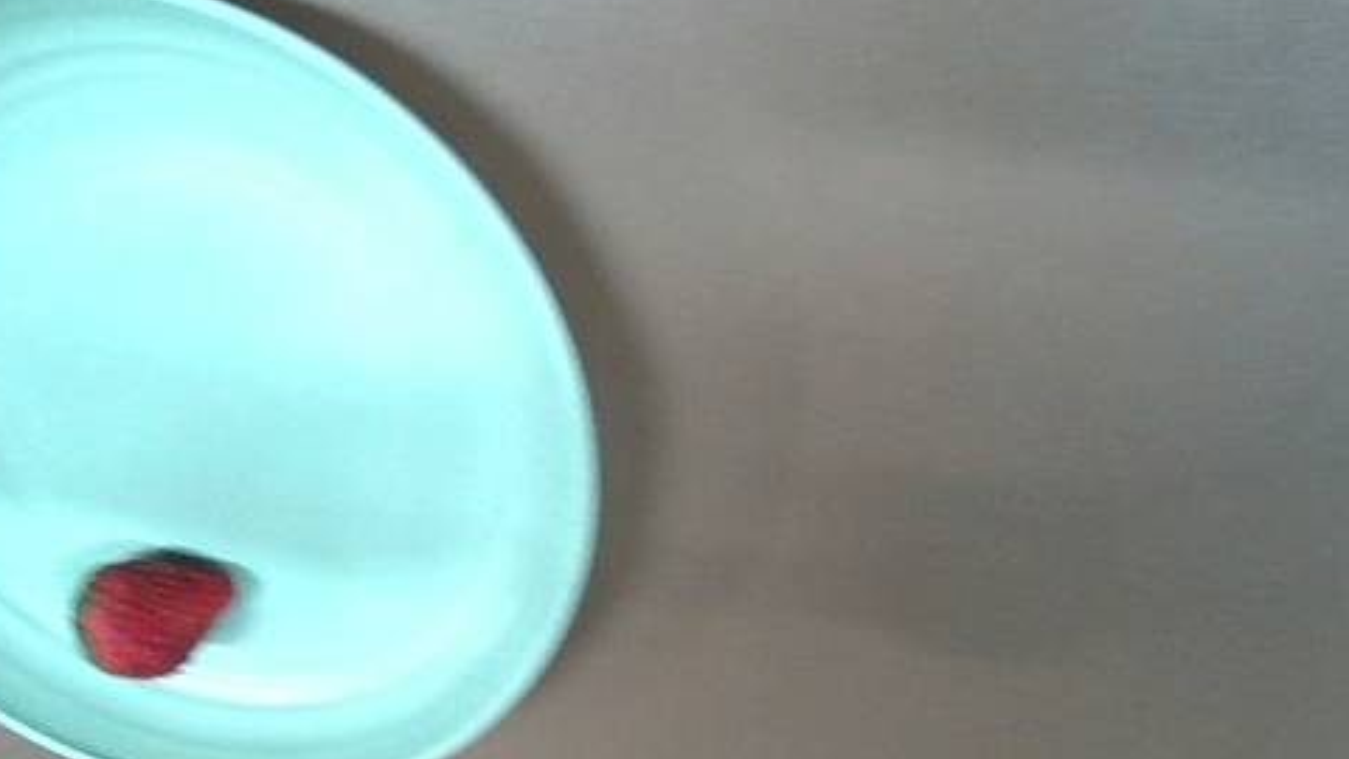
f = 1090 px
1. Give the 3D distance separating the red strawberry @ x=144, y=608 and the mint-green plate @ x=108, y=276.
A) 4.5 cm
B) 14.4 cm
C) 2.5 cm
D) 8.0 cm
D
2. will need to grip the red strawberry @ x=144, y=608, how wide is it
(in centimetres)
3.0 cm.
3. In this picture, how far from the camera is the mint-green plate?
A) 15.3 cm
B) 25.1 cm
B
